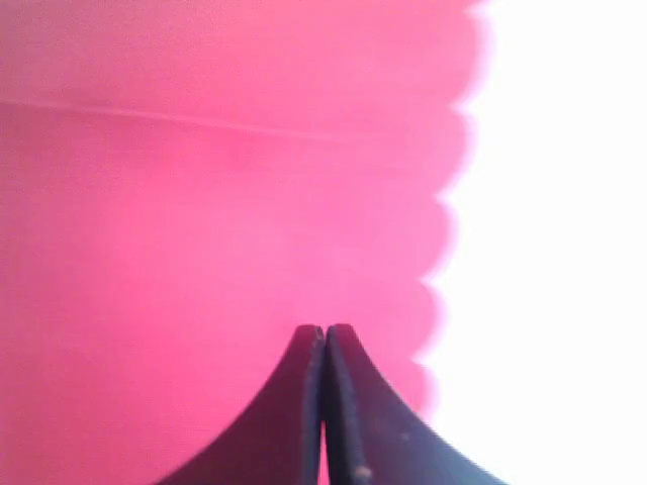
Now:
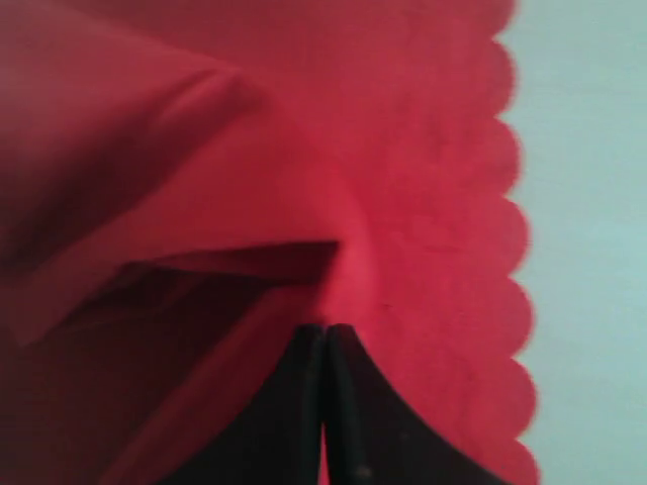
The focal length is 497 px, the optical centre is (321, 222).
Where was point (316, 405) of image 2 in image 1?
on the gripper
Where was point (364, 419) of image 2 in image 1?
on the gripper
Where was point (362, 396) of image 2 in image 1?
on the gripper
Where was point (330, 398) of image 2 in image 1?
on the gripper
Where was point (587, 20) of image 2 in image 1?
out of view
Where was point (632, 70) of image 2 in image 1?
out of view
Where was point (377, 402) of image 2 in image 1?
on the gripper
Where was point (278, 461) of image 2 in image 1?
on the gripper
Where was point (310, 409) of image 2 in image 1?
on the gripper
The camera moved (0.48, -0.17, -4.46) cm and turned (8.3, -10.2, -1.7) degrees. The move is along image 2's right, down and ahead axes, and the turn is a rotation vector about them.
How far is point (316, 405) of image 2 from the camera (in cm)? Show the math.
In image 1: it moves with the camera, so can't triangulate
Estimated depth ~ 8.9 cm
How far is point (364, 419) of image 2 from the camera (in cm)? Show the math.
In image 1: it moves with the camera, so can't triangulate
Estimated depth ~ 7.7 cm
